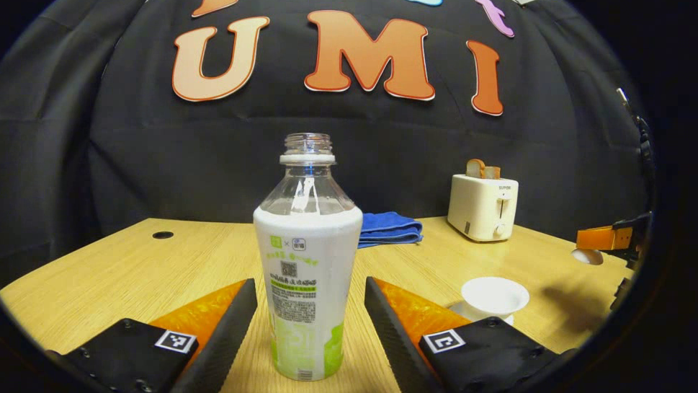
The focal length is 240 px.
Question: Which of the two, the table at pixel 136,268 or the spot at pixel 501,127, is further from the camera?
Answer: spot at pixel 501,127

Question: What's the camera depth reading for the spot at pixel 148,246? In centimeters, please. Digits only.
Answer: 33.1

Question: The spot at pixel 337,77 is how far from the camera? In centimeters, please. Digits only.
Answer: 52.6

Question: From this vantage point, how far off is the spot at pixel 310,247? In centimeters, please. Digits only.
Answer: 10.3

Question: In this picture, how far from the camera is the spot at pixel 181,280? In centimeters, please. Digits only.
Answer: 25.7

